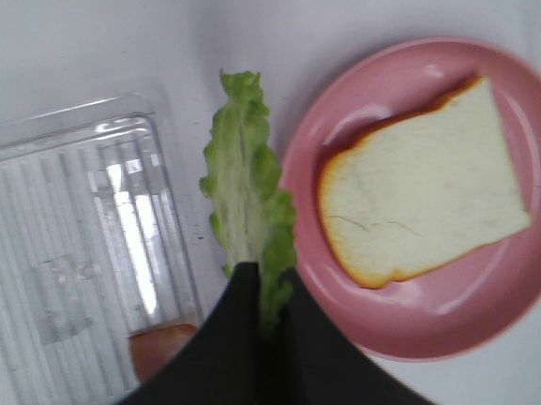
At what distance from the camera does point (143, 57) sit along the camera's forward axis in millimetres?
279

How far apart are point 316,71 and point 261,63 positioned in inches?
1.46

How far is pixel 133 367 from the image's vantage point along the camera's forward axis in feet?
1.015

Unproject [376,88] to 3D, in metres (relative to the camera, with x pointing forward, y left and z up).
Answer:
(0.300, -0.069, 0.074)

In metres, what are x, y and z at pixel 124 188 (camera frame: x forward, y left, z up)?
(0.290, 0.092, 0.009)

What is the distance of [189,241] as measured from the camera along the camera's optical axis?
30.3 cm

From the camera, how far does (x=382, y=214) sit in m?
0.298

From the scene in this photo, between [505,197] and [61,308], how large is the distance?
295 millimetres

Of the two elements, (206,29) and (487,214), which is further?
(487,214)

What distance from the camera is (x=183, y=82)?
0.286m

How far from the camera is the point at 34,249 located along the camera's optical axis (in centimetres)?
28.6

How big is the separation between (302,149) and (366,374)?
9.12 inches

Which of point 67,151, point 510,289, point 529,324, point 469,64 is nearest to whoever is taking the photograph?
point 67,151

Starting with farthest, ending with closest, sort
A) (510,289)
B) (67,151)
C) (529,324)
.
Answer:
(529,324)
(510,289)
(67,151)

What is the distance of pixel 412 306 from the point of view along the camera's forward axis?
1.089ft

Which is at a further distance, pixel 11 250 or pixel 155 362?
pixel 155 362

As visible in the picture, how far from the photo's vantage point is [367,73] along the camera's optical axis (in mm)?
289

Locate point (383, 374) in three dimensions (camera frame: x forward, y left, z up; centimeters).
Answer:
(7.2, -1.7, -2.6)

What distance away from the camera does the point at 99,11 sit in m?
0.270

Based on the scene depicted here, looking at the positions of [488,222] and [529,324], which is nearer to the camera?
[488,222]

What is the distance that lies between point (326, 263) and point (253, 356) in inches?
9.36

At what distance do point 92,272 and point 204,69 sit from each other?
0.146 metres

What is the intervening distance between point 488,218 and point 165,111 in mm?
221
